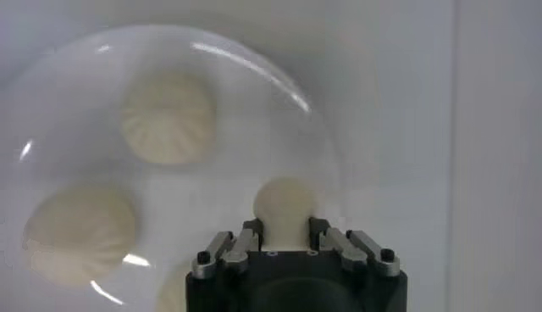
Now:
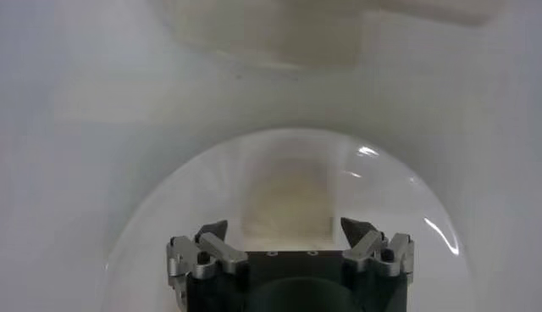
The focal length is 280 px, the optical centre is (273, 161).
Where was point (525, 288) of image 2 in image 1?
[394, 193]
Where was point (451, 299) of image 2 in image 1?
[327, 197]
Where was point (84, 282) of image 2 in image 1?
out of view
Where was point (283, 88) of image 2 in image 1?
out of view
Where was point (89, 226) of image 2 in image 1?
out of view
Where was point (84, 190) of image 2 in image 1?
out of view
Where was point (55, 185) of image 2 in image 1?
out of view
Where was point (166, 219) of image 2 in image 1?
[38, 107]
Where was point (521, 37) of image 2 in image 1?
out of view
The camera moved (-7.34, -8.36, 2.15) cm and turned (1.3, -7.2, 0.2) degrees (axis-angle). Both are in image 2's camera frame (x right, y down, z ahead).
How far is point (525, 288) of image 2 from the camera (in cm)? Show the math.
Same point in image 1: (394, 193)
Lens distortion: small
Corrected for the turn = (394, 193) rotated by (-1.3, 7.2, -0.2) degrees = (439, 201)
Parallax in y = 201 - 288 = -87 px
Pixels from centre = 201 - 161 = 40 px
Depth = (focal length * move down - pixels from centre * move ahead) / parallax = (280 * (-8.36) - 40 * 2.15) / (-87) = (-2340.8 - 86) / (-87) = -2426.8 / (-87) = 27.9 cm
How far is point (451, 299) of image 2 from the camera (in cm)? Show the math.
Same point in image 1: (327, 197)
Lens distortion: small
Corrected for the turn = (327, 197) rotated by (-1.3, 7.2, -0.2) degrees = (365, 205)
Parallax in y = 205 - 299 = -94 px
Pixels from centre = 205 - 161 = 44 px
Depth = (focal length * move down - pixels from centre * move ahead) / parallax = (280 * (-8.36) - 44 * 2.15) / (-94) = (-2340.8 - 94.6) / (-94) = -2435.4 / (-94) = 25.9 cm
